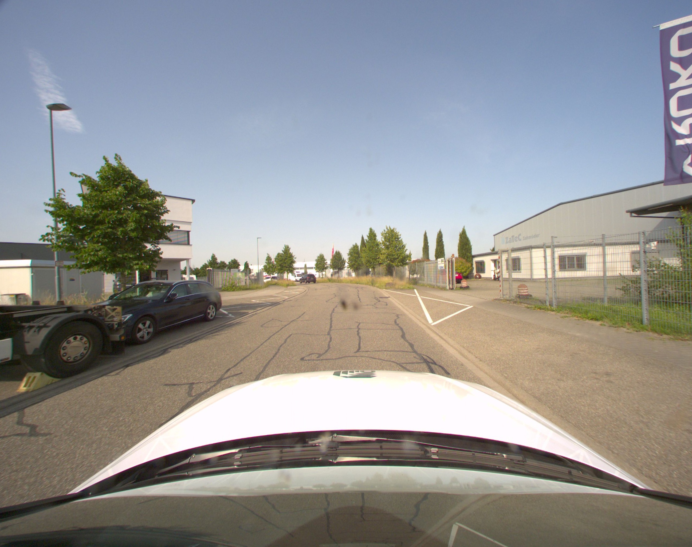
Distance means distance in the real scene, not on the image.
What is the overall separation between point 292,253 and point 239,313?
27.4 m

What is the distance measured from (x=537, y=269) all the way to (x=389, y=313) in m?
19.1

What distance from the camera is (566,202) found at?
33034mm

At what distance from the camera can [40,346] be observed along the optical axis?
3.93 metres

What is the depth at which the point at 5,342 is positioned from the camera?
3538 millimetres

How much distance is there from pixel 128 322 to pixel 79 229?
5.28 m

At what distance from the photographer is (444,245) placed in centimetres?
4121

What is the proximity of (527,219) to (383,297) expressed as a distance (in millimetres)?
37434

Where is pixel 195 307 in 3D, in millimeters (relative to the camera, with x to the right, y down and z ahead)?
(-4925, 1101, 8207)

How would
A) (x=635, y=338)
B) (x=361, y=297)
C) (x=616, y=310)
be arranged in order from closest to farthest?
1. (x=635, y=338)
2. (x=616, y=310)
3. (x=361, y=297)

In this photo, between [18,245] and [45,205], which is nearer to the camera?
[45,205]

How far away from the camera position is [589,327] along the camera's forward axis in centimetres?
588

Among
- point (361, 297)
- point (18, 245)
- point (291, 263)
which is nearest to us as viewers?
point (361, 297)

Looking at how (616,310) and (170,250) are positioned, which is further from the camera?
(170,250)

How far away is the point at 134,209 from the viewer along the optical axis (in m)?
9.11

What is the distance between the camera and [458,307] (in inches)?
377

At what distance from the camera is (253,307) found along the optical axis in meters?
12.8

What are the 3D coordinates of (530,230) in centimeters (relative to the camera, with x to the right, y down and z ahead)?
(2789, -631, 4026)

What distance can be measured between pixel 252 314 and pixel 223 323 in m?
1.86

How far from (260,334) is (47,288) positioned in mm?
11050

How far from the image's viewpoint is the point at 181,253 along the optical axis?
2826 cm

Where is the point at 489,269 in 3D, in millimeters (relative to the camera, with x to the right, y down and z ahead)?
(15690, -236, 29263)
